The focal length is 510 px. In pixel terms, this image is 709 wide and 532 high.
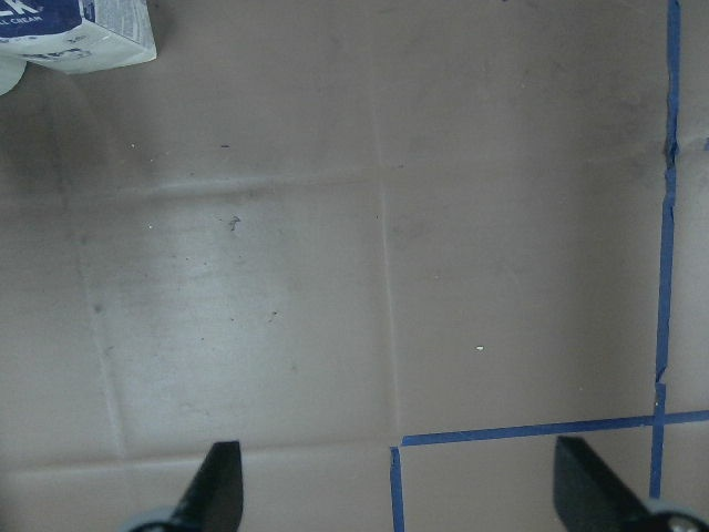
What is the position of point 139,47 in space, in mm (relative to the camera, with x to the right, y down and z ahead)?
(-159, -154, 365)

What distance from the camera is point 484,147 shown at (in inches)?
16.04

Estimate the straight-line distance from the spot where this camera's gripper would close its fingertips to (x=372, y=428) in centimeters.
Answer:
31.0

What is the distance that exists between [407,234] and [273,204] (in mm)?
112

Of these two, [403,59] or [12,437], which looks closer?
[403,59]

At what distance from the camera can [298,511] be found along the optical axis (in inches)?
18.66

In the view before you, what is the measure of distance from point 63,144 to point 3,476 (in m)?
0.310

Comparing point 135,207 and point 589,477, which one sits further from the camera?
point 135,207

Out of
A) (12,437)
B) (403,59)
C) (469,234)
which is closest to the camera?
(403,59)

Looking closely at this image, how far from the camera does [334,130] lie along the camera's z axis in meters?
0.404

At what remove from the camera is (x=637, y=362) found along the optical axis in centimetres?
44.6

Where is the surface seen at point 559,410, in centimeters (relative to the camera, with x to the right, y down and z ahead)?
(17.7, 13.2, 45.5)

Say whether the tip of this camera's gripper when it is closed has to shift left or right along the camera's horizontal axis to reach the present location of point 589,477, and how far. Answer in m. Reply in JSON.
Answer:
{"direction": "right", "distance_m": 0.044}

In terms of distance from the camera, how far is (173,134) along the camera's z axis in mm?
404

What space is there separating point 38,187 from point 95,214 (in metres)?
0.050

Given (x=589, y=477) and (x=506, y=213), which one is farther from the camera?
(x=506, y=213)

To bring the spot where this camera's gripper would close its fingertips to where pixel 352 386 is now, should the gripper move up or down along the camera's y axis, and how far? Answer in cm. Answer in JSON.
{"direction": "down", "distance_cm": 4.8}

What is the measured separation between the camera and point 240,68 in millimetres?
394

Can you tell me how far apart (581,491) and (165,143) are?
1.245 ft

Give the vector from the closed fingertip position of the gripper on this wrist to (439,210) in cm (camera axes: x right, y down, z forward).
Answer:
(5.3, -10.3, 25.8)

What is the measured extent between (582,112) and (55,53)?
37.5cm

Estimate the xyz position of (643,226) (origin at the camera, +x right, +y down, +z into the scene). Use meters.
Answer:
(0.232, -0.030, 0.421)

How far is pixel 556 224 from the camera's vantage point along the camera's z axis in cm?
42.0

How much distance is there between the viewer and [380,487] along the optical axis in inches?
18.47

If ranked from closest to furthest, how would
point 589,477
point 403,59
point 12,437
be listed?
point 589,477 < point 403,59 < point 12,437

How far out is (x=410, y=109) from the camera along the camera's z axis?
0.401m

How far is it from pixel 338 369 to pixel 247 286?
10.6 cm
